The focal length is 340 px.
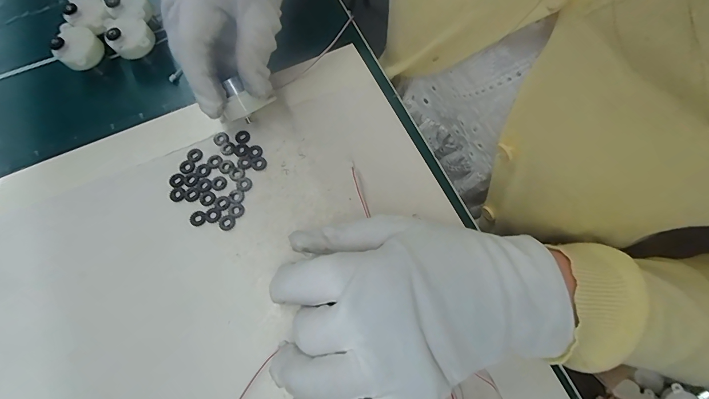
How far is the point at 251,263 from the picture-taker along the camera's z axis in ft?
0.730

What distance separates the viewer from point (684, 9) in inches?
4.80

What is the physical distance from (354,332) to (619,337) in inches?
5.28

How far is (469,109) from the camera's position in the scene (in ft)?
0.719

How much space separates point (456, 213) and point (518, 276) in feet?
0.208

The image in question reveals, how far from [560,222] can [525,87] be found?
8.8 cm

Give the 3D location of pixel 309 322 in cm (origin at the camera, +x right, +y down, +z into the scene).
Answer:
(-2.3, 6.1, 16.9)

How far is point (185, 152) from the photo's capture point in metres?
0.253

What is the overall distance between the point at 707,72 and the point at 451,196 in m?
0.135

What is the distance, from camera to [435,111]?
254 millimetres

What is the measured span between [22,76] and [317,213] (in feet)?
0.914

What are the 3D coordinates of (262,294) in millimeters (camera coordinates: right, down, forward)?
(-58, 60, 214)

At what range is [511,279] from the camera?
171mm

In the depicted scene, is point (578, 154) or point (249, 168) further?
point (249, 168)

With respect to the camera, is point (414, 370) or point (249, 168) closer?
point (414, 370)

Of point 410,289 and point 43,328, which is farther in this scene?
point 43,328

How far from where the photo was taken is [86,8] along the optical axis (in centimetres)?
27.2

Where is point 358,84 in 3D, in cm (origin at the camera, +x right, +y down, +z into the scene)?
(0.4, -9.2, 27.1)

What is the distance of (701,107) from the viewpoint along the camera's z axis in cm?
12.6

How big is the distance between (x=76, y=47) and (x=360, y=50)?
0.714 feet

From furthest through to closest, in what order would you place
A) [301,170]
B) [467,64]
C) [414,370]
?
[301,170] → [467,64] → [414,370]

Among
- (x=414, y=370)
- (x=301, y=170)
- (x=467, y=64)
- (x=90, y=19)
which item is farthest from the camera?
(x=90, y=19)

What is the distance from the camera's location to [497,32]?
17.8 centimetres
